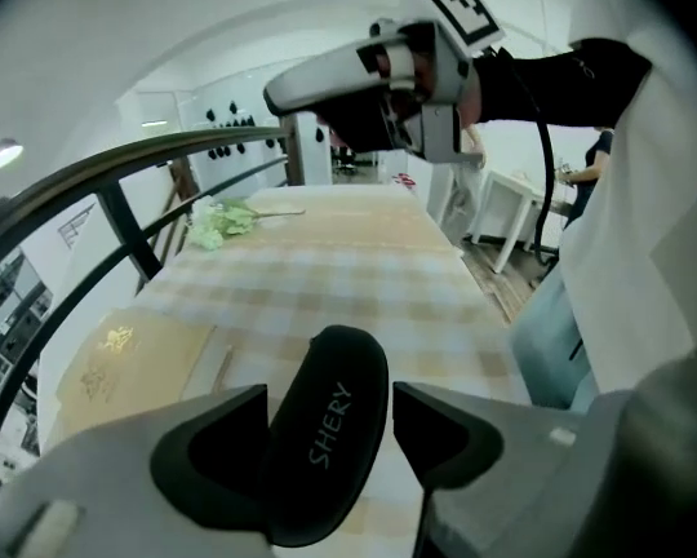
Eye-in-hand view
The depth of point (318, 162) is 126.5 inches.
Measured from the camera, the closer of point (342, 195) and point (323, 186) is point (342, 195).
The estimated depth of point (506, 306) from the camera is 50.1 inches.
